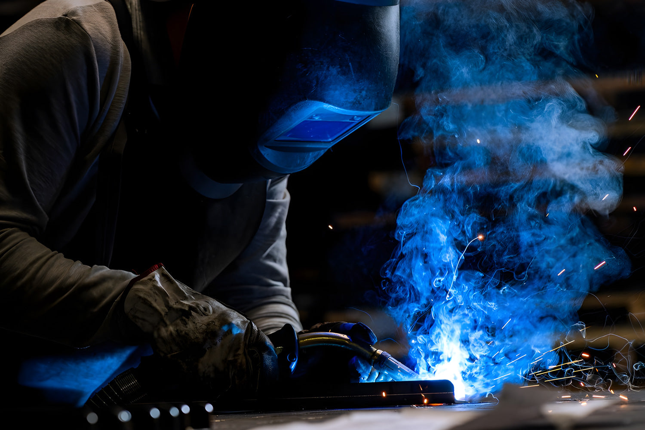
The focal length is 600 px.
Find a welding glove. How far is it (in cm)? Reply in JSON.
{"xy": [200, 335], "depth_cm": 76.8}
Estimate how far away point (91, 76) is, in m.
0.81
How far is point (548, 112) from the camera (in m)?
1.15
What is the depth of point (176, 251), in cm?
103.7
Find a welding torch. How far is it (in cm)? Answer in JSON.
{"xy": [336, 341], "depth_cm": 88.1}
